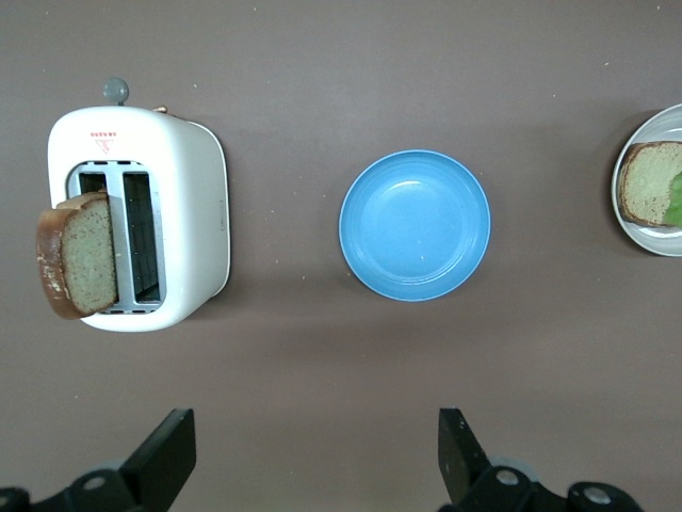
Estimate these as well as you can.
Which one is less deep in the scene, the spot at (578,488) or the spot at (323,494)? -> That's the spot at (578,488).
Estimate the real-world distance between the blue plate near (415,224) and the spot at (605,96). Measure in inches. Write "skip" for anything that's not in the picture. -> That's roughly 11.7 inches.
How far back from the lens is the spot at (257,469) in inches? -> About 24.6 inches from the camera.
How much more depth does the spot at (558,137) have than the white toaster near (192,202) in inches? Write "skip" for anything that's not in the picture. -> The spot at (558,137) sits 5.0 inches further back.
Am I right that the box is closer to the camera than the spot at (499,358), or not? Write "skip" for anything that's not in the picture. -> skip
